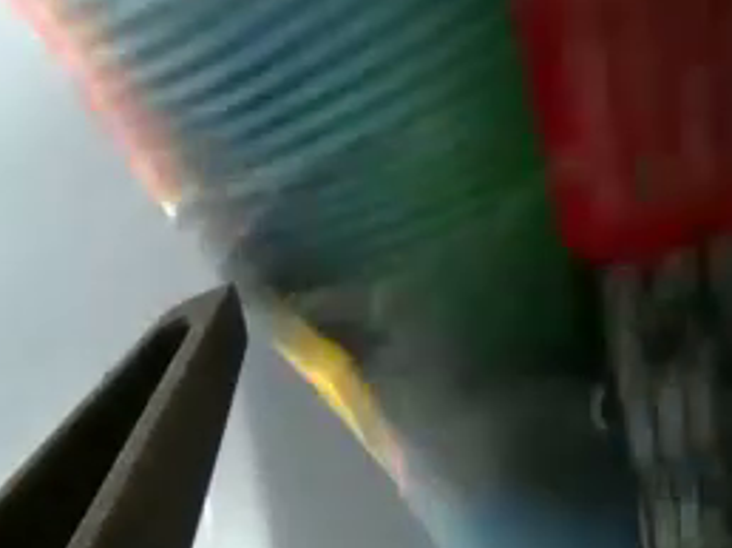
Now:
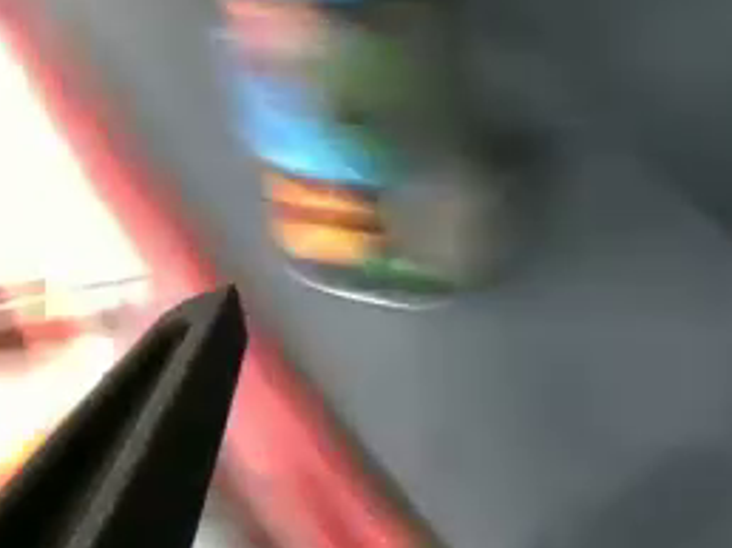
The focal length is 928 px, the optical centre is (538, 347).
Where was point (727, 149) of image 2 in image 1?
out of view
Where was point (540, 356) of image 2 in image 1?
out of view
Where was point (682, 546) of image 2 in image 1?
out of view
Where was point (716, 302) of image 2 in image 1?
out of view
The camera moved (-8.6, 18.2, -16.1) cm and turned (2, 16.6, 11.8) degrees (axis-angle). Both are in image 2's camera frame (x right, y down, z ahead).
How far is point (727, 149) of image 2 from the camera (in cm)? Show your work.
Match in image 1: out of view, so can't triangulate
Estimated depth ≈ 31.5 cm
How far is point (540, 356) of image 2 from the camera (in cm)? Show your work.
Match in image 1: out of view, so can't triangulate
Estimated depth ≈ 26.9 cm
